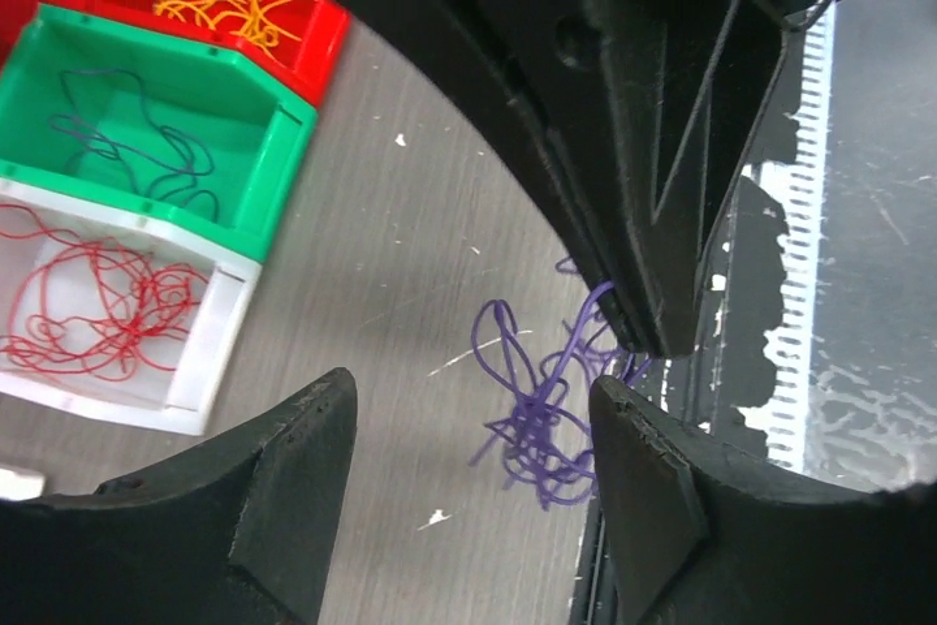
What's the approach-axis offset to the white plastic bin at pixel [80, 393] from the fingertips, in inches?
Close to 4 in.
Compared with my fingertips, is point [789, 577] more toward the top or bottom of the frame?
Point [789, 577] is closer to the bottom edge than the fingertips.
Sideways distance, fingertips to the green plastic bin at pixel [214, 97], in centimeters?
Roughly 19 cm to the left.
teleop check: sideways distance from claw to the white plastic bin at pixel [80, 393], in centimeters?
Roughly 23 cm to the left.
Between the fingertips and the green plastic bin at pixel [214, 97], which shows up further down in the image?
In the image, the fingertips appear further down.
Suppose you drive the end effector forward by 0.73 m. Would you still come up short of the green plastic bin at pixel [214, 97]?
no
